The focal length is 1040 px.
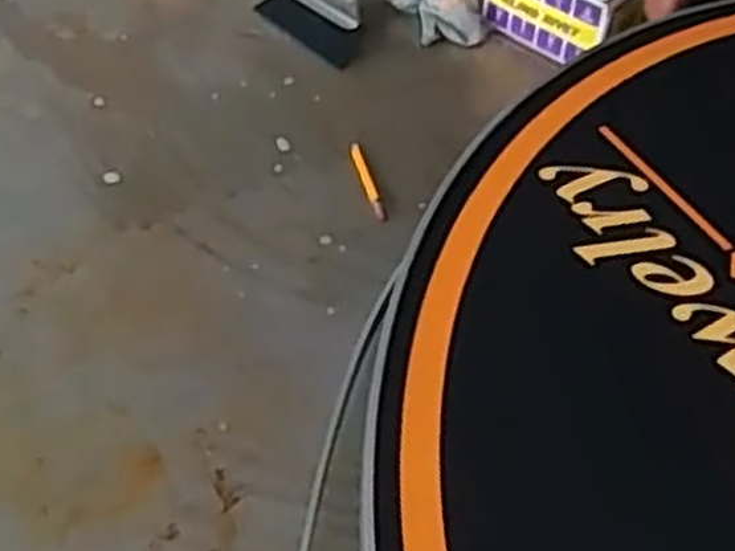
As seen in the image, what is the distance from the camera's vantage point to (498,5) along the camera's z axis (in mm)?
970

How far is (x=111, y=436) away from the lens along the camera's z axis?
2.203 ft

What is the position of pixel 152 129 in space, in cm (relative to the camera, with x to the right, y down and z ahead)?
(-18.0, -12.3, 87.1)

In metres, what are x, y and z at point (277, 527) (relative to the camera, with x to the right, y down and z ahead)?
(-0.053, 0.147, 0.628)

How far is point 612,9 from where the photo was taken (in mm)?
897

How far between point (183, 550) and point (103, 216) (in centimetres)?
28.6

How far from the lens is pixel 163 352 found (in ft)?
2.36

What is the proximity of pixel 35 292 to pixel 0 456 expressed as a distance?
136mm

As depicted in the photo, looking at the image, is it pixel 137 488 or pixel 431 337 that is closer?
pixel 431 337

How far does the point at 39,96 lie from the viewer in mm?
888

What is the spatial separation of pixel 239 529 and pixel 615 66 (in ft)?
1.27

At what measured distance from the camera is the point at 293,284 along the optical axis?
76.8 cm

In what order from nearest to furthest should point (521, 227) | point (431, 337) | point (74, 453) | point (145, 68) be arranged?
point (431, 337) < point (521, 227) < point (74, 453) < point (145, 68)

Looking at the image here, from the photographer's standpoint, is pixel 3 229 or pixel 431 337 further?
pixel 3 229

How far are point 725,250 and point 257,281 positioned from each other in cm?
33.5

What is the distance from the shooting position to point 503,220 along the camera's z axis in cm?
60.1

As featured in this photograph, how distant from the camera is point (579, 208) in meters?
0.61

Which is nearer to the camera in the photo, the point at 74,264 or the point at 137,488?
the point at 137,488

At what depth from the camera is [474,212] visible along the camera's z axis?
1.968 ft

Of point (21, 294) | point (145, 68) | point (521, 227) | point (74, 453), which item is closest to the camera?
point (521, 227)

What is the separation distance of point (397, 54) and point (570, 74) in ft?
1.02

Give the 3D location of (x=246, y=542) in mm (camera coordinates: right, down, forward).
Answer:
(-70, 155, 626)

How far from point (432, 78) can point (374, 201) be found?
7.05 inches
